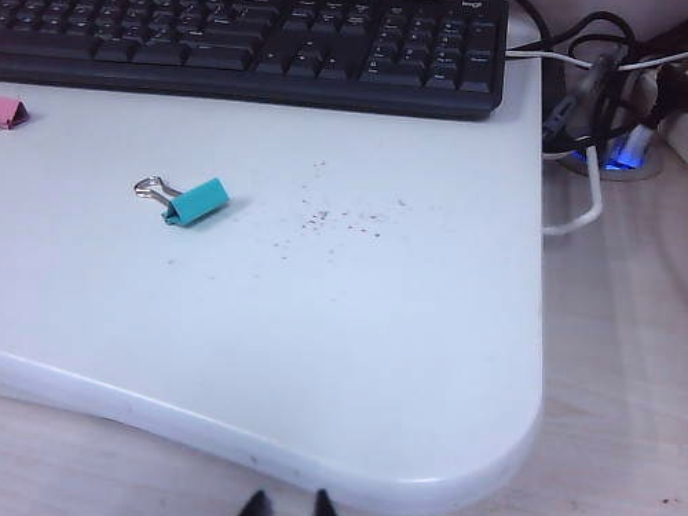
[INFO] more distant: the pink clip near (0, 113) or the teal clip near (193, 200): The pink clip
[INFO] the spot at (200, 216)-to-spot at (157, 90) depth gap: 9.8 centimeters
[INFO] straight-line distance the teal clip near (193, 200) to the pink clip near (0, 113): 15.5 centimeters
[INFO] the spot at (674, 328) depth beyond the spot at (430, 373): 9.9 centimeters
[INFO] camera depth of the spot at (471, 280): 25.1 centimeters
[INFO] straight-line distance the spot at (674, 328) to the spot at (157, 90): 31.8 centimeters
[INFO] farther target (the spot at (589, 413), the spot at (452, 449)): The spot at (589, 413)
